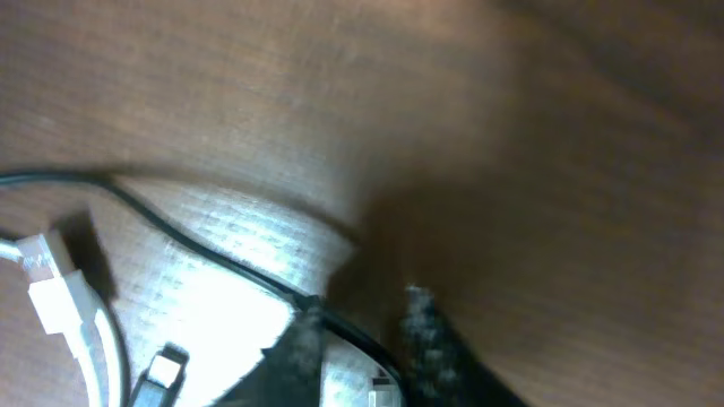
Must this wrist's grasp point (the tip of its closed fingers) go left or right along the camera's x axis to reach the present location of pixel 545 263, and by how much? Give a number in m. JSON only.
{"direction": "right", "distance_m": 0.049}

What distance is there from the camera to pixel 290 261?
0.328 feet

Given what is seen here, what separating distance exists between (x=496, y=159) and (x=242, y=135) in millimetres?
67

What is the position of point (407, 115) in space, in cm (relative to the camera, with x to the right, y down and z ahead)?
(1.3, -2.2, 9.4)

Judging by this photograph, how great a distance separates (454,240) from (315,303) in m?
0.039

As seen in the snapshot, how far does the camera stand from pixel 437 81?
9.3cm

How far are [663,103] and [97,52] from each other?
0.147 m

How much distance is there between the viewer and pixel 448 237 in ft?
0.318

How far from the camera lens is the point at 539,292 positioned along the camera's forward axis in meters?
0.097

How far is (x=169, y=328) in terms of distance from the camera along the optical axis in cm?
10.4

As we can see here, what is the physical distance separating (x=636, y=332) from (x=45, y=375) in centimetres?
16.8

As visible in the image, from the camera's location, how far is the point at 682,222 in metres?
0.093

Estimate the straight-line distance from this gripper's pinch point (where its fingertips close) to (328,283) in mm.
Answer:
16

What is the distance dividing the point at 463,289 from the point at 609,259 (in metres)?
0.038

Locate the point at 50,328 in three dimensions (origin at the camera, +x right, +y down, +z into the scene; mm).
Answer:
(-84, 34, 99)

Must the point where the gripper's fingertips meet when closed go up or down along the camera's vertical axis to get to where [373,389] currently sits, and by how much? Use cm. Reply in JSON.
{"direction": "down", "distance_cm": 1.8}

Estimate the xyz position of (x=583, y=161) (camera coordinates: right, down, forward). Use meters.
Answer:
(0.057, -0.010, 0.093)

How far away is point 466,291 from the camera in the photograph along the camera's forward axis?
98 millimetres

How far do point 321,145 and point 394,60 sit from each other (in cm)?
2.8

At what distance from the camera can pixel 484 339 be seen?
0.325ft

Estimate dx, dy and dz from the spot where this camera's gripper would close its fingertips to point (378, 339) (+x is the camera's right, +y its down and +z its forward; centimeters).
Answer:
(0.6, 0.3, 0.6)

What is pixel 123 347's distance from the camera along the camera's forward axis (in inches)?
4.17
